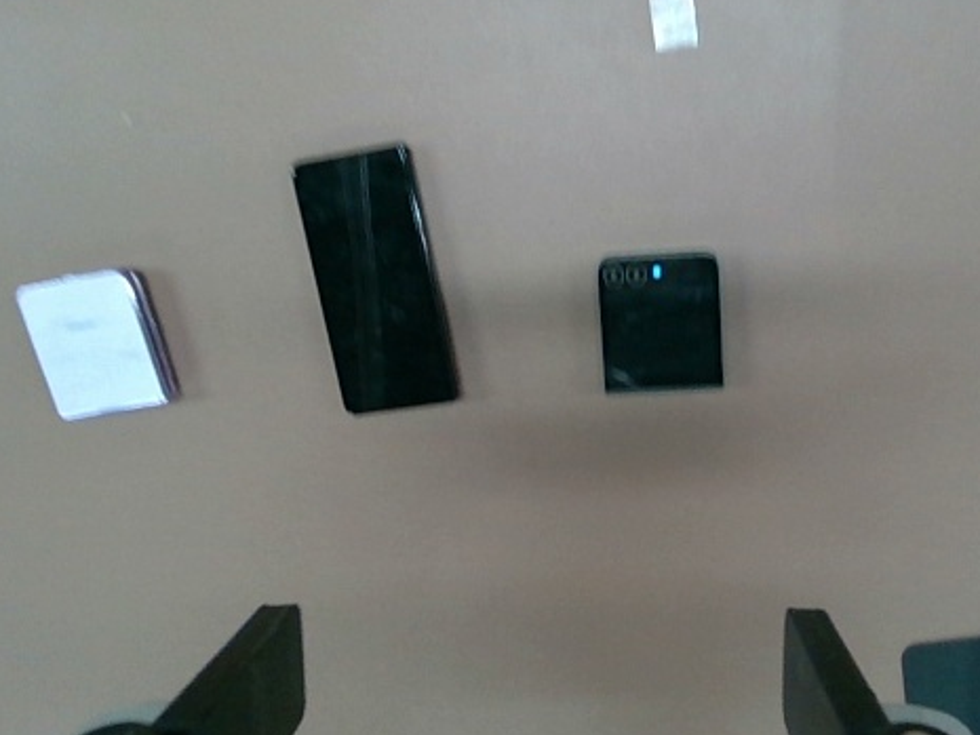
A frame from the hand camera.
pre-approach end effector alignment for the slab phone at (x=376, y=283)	122 mm to the left, then 55 mm up
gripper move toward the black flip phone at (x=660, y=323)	47 mm to the right, then 32 mm up, then 319 mm forward
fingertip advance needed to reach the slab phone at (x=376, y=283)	330 mm
